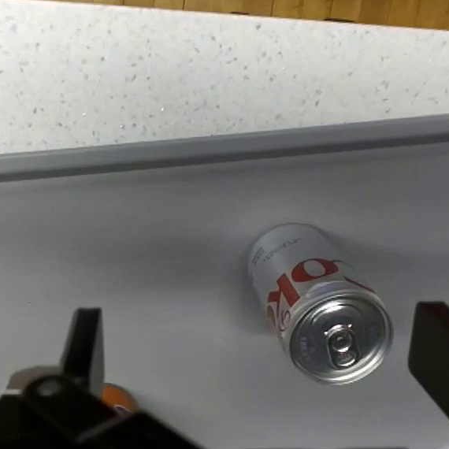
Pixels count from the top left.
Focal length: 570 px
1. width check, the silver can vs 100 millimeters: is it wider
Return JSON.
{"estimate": false}
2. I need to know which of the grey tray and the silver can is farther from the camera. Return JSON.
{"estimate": "grey tray"}
